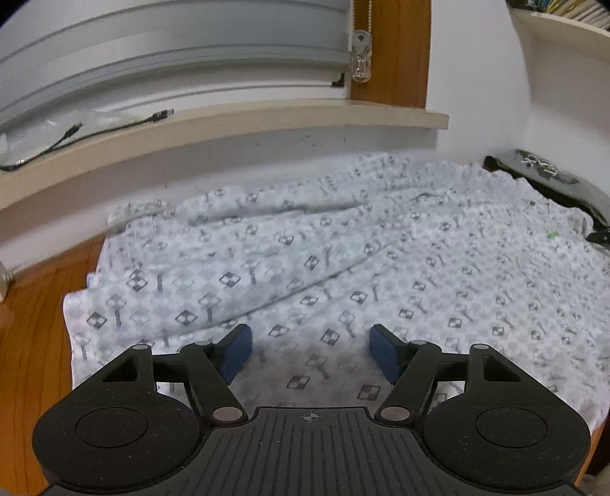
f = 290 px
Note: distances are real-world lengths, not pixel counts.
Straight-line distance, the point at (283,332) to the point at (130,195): 24.3cm.
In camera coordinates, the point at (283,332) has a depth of 16.5cm.
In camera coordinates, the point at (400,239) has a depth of 25.2cm.
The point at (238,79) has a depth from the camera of 33.7cm.
